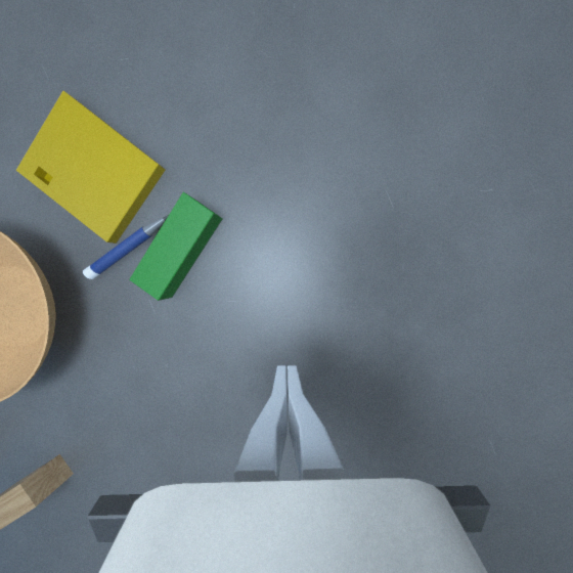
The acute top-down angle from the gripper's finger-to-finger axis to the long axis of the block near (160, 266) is 54°.
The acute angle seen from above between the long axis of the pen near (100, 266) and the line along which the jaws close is 32°.
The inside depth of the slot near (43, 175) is 9 millimetres.
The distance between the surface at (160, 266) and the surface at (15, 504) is 246 millimetres.
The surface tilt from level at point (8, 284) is 0°.
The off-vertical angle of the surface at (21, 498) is 90°.
